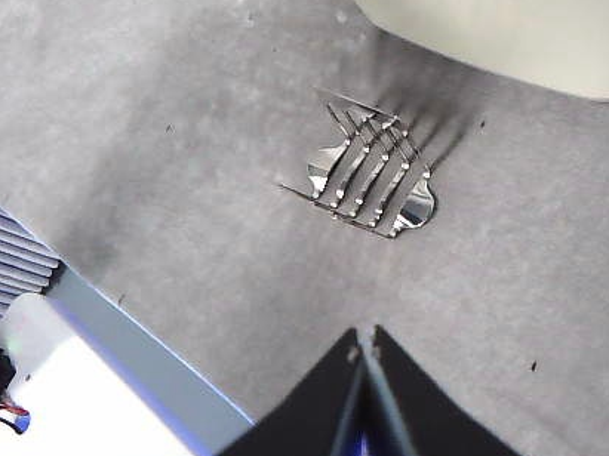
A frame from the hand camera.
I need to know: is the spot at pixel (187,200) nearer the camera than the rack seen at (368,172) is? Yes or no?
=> no
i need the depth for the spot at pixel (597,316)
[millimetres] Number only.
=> 366
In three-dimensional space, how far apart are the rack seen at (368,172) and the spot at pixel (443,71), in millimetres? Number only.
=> 92
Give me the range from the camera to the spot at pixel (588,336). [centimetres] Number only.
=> 36.5
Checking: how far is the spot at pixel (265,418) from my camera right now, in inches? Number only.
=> 3.7
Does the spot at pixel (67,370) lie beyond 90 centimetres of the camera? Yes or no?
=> no
